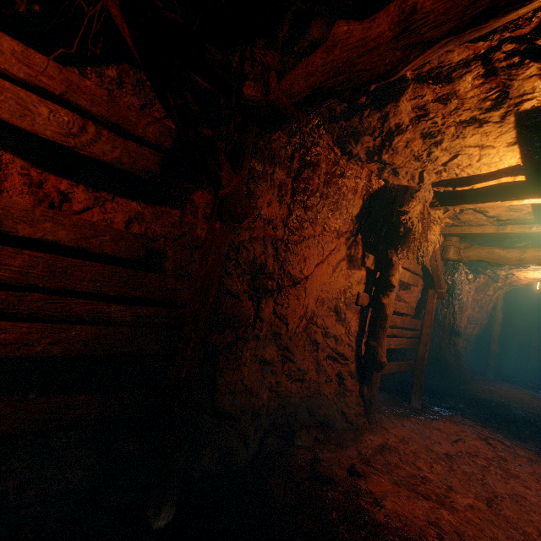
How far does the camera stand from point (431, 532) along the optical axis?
254 cm

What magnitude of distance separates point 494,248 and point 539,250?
2.34 ft

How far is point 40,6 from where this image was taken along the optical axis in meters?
2.05

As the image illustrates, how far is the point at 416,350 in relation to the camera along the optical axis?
829 centimetres

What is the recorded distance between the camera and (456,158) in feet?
13.1

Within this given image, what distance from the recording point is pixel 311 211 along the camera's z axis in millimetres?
4117

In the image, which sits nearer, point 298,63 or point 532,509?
point 298,63

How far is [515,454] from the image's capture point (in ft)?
15.8

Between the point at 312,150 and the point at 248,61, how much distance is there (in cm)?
187

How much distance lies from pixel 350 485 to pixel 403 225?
3955mm

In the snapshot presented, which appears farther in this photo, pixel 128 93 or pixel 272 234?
pixel 272 234

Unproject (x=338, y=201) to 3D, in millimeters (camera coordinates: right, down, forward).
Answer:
(1143, -1157, 4543)

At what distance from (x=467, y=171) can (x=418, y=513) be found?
458cm

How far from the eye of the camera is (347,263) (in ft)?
16.1

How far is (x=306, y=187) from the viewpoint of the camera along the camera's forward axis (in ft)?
13.1

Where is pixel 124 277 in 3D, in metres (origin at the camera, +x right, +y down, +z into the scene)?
(-1.20, 0.06, 2.23)

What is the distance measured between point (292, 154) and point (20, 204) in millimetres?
3046

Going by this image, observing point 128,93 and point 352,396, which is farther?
point 352,396

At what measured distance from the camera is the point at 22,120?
175 centimetres

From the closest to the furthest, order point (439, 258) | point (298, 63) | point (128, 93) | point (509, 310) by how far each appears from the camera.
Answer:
point (298, 63)
point (128, 93)
point (439, 258)
point (509, 310)

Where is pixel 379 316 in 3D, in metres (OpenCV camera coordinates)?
(1.94, 0.82, 4.83)

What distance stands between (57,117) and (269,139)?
2.28 metres

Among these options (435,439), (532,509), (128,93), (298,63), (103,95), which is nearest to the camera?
(103,95)
